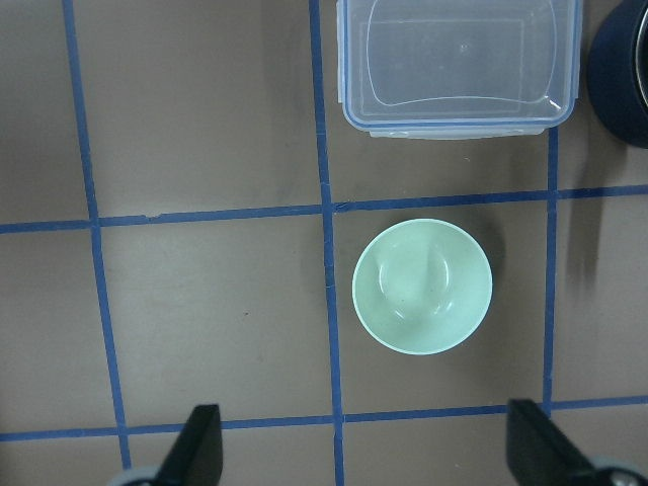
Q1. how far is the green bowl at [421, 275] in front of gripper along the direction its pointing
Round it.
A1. around 14 inches

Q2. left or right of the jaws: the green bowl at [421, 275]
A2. right

